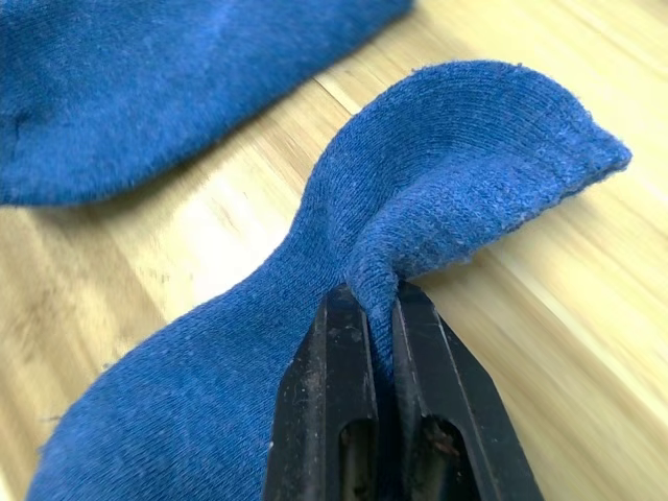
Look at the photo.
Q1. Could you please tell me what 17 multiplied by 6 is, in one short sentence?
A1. 17 multiplied by 6 is 102.

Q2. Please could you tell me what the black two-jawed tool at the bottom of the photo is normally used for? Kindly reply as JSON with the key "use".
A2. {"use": "gripping and picking up objects"}

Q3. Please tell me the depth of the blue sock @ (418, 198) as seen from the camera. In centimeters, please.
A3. 9.2

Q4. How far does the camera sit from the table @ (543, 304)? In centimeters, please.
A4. 10.8

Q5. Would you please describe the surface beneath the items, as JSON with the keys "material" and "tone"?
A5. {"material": "wood", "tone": "light"}

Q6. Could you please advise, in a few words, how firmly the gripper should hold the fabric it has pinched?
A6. Firmly enough not to slip

